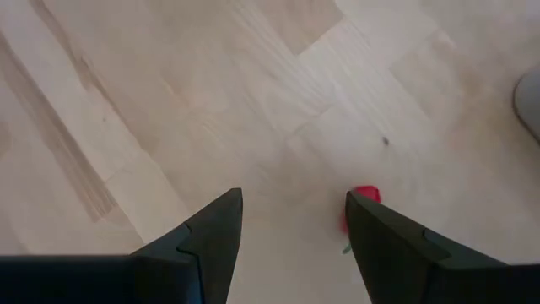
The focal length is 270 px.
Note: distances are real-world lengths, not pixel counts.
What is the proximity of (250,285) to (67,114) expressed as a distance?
20.9cm

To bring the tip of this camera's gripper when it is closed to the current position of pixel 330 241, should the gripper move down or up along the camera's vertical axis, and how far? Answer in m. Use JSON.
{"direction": "down", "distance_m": 0.046}

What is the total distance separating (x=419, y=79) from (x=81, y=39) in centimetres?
27.7

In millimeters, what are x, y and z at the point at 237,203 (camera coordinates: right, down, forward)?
(-12, 17, 94)

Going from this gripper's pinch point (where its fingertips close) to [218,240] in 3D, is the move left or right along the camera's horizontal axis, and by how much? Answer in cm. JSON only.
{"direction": "left", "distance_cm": 2.4}

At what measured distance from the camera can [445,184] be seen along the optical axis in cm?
19.4

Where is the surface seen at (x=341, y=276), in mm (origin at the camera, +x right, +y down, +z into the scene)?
(51, 90, 201)

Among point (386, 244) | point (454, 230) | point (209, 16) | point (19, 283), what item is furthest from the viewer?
point (209, 16)

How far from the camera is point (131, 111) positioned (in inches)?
8.86

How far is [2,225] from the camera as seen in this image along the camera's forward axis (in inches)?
9.33

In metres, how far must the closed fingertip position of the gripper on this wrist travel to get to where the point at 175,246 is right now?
0.057

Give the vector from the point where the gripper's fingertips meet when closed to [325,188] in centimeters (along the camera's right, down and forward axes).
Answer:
(3.0, 0.7, 9.5)

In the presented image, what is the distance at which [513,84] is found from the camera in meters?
0.191

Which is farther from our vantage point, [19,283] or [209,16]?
[209,16]

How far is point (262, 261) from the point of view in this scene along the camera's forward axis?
0.208 meters

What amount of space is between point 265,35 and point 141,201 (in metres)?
0.166

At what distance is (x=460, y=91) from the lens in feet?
0.638

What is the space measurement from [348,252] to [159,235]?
0.486ft

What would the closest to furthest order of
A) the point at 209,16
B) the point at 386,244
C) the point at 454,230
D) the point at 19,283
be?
the point at 19,283, the point at 386,244, the point at 454,230, the point at 209,16

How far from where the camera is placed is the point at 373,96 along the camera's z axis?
202 mm

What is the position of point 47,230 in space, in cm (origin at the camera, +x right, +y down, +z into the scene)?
(-19.1, 6.5, 23.2)

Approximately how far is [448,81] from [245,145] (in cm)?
15.5

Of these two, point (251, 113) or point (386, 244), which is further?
point (251, 113)

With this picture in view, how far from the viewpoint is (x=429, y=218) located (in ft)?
0.639

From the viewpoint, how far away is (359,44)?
20.4 cm

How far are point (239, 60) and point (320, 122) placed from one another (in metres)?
0.080

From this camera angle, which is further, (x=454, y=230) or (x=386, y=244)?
(x=454, y=230)
